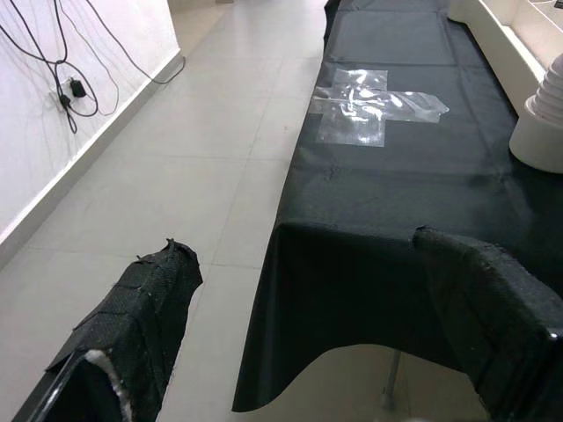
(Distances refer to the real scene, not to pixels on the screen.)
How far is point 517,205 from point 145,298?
0.732 ft

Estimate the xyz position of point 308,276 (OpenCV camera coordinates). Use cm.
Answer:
(1.4, 3.9, 21.8)

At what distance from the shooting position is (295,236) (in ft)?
0.70

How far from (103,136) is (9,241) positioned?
1.831 feet

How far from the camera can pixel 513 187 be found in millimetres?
227

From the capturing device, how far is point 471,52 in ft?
1.29

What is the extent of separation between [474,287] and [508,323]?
11 millimetres

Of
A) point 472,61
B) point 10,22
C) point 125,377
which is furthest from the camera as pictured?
point 10,22

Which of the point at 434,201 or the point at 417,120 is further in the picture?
the point at 417,120

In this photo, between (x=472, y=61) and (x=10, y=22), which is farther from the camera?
(x=10, y=22)

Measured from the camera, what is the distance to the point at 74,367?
0.06 meters

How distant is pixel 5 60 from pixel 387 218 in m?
1.28

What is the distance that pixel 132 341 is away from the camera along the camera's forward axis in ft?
0.21

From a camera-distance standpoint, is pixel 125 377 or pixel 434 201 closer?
pixel 125 377

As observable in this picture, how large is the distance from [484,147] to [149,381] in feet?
0.89

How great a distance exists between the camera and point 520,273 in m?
0.07

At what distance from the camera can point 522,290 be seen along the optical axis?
0.07 metres

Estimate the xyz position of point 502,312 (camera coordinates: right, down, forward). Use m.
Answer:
(0.041, 0.019, 0.067)

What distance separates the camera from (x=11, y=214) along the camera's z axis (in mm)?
1105

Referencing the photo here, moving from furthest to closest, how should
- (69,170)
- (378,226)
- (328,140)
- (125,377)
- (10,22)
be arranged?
(69,170) > (10,22) > (328,140) > (378,226) > (125,377)

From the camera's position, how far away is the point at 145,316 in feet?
0.23

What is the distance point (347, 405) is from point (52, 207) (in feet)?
3.75

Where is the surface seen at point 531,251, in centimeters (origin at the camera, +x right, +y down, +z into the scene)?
(13.1, 2.0, 19.1)
